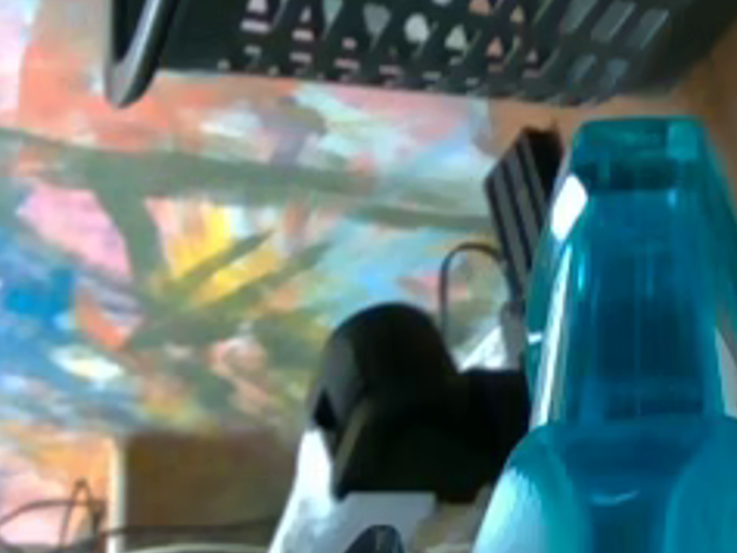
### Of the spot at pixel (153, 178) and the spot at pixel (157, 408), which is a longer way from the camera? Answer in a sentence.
The spot at pixel (157, 408) is further.

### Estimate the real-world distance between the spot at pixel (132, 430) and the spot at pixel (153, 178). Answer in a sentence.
They're about 57.6 centimeters apart.

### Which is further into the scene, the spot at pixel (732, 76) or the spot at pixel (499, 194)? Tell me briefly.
Probably the spot at pixel (499, 194).

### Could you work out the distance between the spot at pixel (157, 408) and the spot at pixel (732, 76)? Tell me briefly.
Roughly 124.7 centimeters in a straight line.

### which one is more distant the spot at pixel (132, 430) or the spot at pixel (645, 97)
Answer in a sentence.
It would be the spot at pixel (132, 430).

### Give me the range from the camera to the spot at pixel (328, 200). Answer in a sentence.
Its depth is about 126.1 centimeters.

